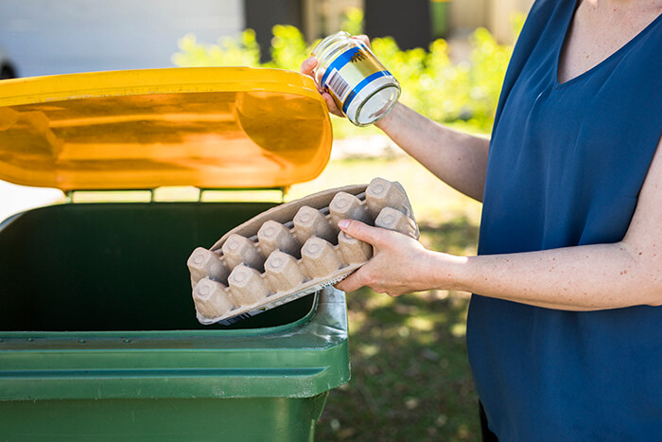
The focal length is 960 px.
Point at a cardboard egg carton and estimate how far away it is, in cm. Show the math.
Position in the image: (293, 250)
Edges: (193, 297), (407, 197)
Size in the image = √((407 − 193)² + (297 − 197)²) = 236 px
Actual size ≈ 27.0 cm
Depth = focal length × actual size / size in the image = 960 × 27.0 / 236 = 109.8 cm
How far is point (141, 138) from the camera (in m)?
1.363
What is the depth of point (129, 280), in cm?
149.2
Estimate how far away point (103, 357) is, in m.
1.022
